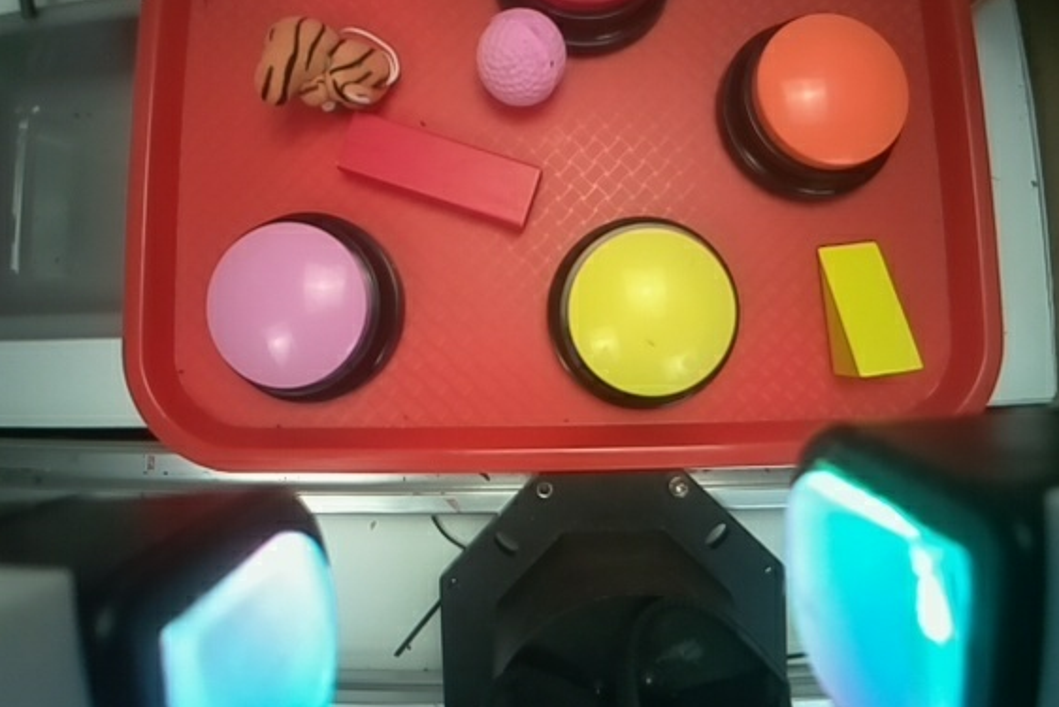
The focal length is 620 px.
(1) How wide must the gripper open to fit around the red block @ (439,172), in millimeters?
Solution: 28 millimeters.
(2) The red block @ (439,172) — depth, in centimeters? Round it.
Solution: 29 centimeters.
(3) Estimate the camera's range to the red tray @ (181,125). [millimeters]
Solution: 300 millimeters.
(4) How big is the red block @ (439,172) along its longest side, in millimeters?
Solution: 93 millimeters.
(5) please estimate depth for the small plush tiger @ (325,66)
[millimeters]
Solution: 276 millimeters.
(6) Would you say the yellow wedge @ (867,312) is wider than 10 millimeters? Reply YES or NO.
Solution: YES.
